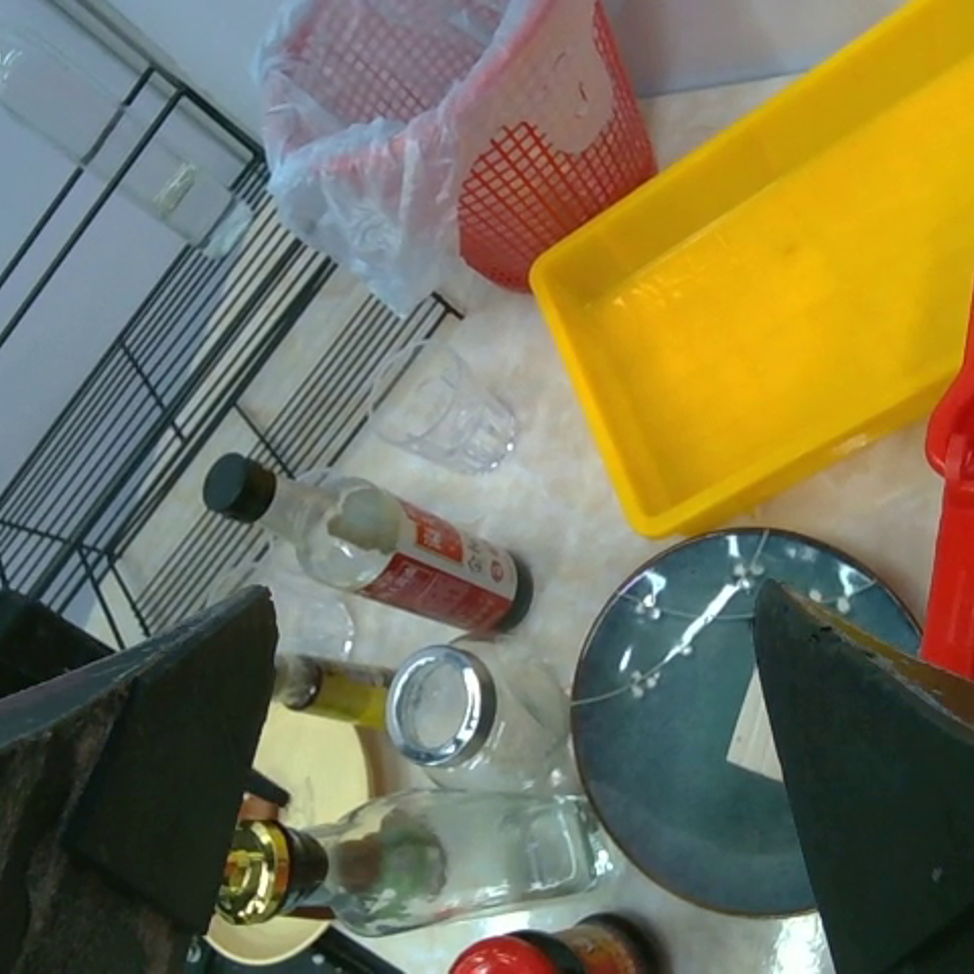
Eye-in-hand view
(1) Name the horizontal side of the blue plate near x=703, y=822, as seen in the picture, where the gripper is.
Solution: left
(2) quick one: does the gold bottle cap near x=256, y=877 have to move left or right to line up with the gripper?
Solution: right
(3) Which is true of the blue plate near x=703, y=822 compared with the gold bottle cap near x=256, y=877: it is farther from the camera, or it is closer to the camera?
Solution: farther
